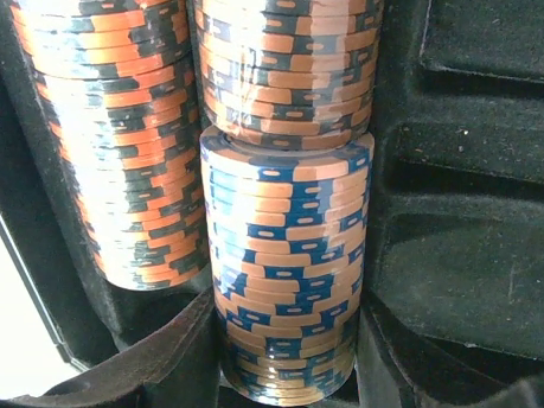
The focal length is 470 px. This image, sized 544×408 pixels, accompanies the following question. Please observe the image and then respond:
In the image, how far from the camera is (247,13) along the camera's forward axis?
0.285ft

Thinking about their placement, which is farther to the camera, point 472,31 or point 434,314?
point 434,314

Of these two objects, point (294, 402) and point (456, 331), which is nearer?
point (294, 402)

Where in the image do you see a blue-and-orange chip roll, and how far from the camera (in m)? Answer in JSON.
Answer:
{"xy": [283, 247], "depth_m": 0.102}

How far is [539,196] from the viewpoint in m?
0.12

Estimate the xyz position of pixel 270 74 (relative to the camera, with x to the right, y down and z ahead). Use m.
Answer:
(0.000, -0.025, 0.091)

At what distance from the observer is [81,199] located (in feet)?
0.43

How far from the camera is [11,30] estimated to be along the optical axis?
0.389ft

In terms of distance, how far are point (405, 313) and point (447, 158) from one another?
0.221ft

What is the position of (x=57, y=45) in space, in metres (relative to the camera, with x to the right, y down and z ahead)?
(-0.045, -0.033, 0.104)

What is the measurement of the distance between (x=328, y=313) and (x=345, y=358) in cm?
2.1

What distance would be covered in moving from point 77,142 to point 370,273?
88mm

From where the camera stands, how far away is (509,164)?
124 millimetres

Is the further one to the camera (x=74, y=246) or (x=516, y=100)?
(x=74, y=246)

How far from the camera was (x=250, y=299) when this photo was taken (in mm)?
111

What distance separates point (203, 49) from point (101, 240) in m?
0.07

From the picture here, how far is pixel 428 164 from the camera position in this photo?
0.432 feet

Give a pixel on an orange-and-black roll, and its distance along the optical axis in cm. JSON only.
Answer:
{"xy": [279, 45], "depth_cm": 8.8}

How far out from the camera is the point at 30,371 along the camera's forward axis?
1.296ft
